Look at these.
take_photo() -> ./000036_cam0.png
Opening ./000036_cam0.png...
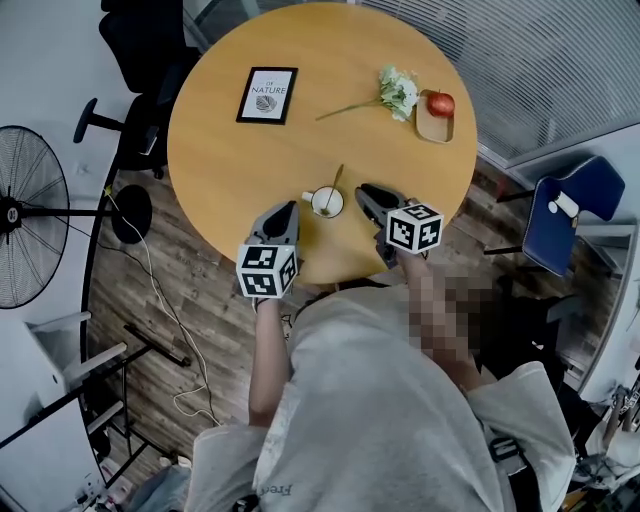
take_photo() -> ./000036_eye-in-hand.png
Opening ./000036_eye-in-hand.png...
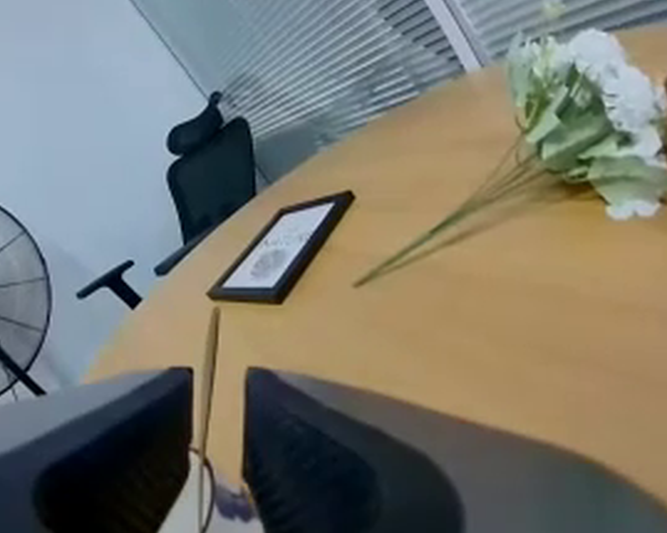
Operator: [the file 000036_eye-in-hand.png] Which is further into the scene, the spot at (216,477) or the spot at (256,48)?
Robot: The spot at (256,48)
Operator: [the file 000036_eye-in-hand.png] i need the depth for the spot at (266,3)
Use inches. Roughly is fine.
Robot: 33 inches
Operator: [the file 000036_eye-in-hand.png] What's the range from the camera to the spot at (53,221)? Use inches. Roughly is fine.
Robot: 48 inches
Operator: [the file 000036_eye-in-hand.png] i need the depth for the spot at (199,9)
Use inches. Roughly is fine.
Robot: 38 inches
